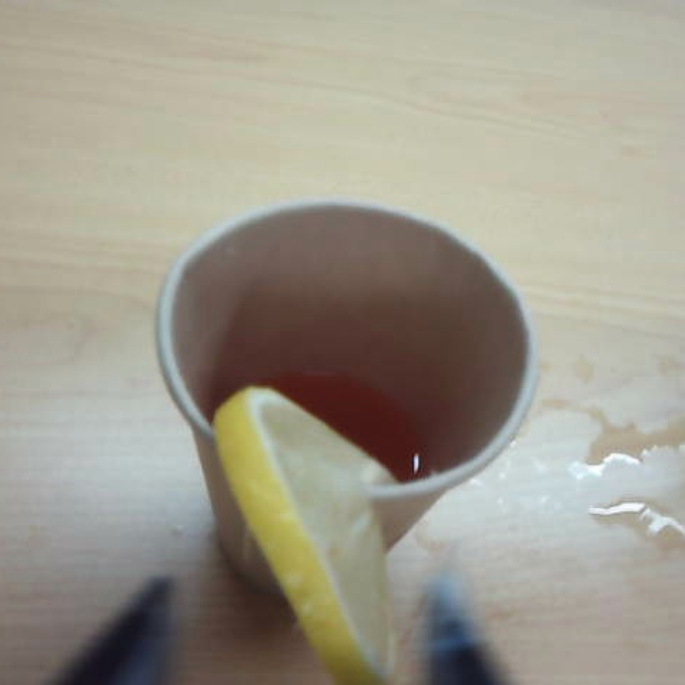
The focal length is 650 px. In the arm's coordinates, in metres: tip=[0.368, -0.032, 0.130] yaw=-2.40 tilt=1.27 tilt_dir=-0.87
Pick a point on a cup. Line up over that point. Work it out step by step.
Cup: at (363, 291)
Going straight down, the gripper lands at: (296, 603)
Offset right in the image ≈ 0.010 m
Offset up in the image ≈ 0.087 m
Image right, in the arm's axes = (cos(yaw), sin(yaw)) = (cos(-2.40), sin(-2.40)) = (-0.737, -0.675)
Image up, in the arm's axes = (-sin(yaw), cos(yaw)) = (0.675, -0.737)
Move = offset right * image right + offset up * image up = 0.010 * (-0.737, -0.675) + 0.087 * (0.675, -0.737) = (0.051, -0.071) m
Goal = tip + move = (0.368, -0.032) + (0.051, -0.071) = (0.419, -0.103) m
Distance to move = sqrt(0.051^2 + (-0.071)^2) = 0.087 m
Already lined up (within 0.02 m)? 0.087 >= 0.02, so no
